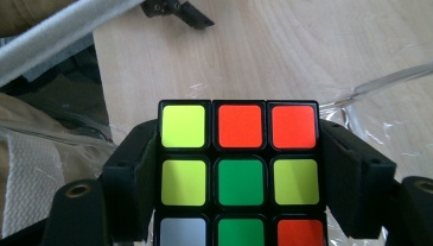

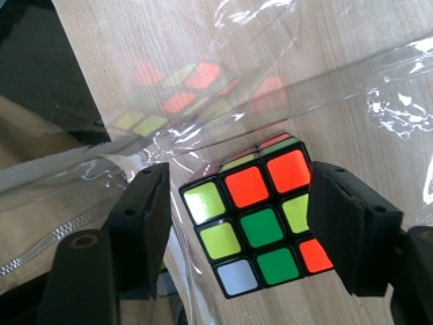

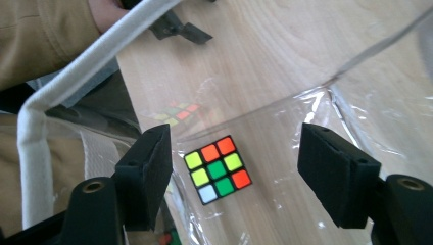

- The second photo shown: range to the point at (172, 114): 7.1 in
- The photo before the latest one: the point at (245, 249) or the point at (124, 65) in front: The point at (245, 249)
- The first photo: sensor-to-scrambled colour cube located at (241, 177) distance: 3.4 in
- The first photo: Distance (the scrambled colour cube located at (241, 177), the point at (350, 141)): 1.4 in
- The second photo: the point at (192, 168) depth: 7.3 in
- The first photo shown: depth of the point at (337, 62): 11.2 in
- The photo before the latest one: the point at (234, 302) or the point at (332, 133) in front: The point at (332, 133)
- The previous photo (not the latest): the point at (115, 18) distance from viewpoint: 6.8 in
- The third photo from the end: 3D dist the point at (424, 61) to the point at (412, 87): 1.3 in
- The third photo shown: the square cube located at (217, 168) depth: 9.0 in
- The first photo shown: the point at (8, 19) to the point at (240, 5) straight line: 10.7 in
